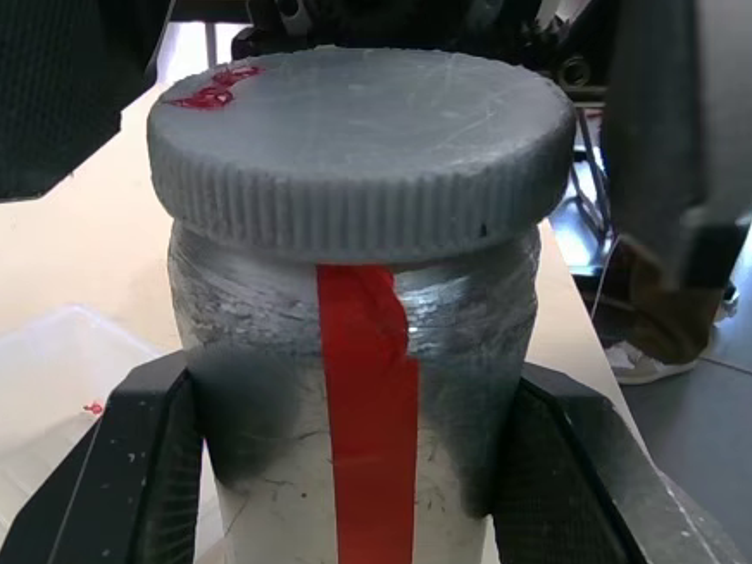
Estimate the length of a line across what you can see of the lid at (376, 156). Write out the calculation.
Physical size ≈ 4.3 cm
Edge pixels: (152, 156), (570, 156)
Size in the image = 570 - 152 = 418 px
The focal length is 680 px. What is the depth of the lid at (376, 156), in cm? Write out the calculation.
Distance from the camera = focal length · physical size / size in the image = 680 · 4.3 / 418 = 7.0 cm
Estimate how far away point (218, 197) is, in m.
0.065
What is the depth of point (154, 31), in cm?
10.7
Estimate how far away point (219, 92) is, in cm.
8.1
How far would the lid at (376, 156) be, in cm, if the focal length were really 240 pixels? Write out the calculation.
Distance from the camera = focal length · physical size / size in the image = 240 · 4.3 / 418 = 2.5 cm
